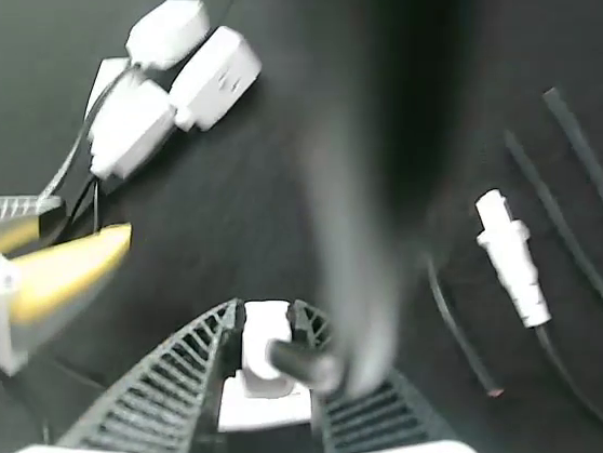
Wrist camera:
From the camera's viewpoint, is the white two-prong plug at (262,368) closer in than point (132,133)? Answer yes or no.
yes

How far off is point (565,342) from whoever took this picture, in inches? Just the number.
7

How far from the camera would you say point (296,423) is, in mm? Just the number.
197

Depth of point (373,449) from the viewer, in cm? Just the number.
8

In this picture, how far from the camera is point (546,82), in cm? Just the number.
22

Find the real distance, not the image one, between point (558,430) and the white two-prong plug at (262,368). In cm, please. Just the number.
12

